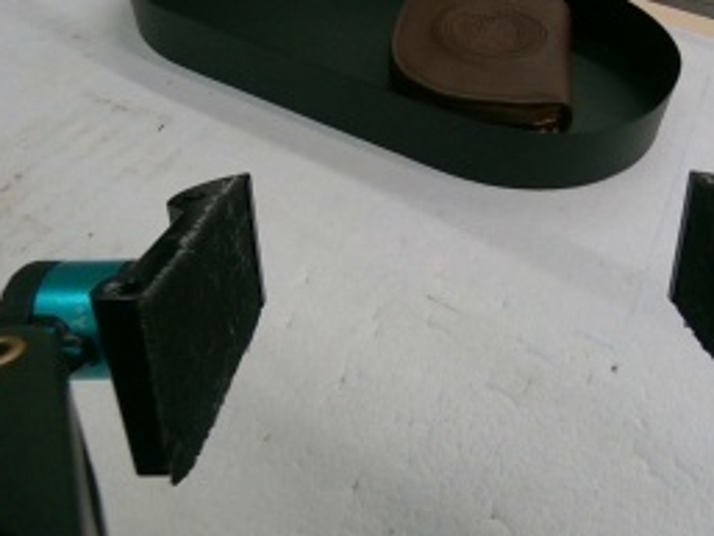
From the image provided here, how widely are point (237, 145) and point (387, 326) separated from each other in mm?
114

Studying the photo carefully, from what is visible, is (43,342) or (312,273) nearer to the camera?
(43,342)

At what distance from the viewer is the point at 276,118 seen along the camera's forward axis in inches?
10.95

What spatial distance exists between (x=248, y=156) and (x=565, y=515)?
182 millimetres

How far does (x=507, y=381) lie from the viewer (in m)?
0.19

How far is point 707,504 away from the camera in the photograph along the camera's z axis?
0.16 m

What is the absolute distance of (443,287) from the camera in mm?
212

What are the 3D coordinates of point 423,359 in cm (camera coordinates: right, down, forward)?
(2.2, 2.9, 19.3)

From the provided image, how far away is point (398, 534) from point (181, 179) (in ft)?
0.53

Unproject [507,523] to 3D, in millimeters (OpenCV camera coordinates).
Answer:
(40, 68, 159)

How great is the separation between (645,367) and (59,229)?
0.694 ft

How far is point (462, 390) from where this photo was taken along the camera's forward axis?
185 mm

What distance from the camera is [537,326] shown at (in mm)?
200

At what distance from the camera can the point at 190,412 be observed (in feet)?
0.28

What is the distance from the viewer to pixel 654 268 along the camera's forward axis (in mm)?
217

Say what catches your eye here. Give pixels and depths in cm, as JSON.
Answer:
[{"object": "pouch", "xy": [479, 48], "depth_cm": 26.5}]

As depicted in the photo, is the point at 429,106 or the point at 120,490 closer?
the point at 120,490

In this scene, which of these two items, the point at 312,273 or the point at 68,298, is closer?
the point at 68,298
